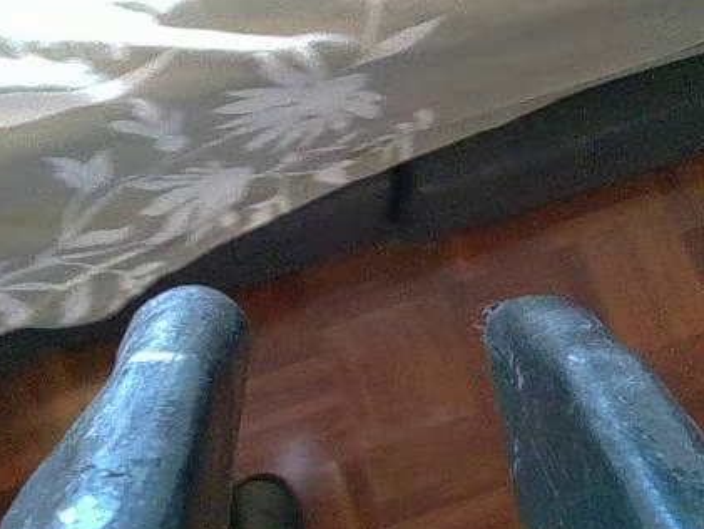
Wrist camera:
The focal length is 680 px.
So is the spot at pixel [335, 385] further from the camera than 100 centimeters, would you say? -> no
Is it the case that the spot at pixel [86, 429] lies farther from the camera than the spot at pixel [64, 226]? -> no
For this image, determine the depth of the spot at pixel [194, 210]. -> about 40.6 centimeters
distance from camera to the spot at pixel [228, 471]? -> about 8.4 centimeters
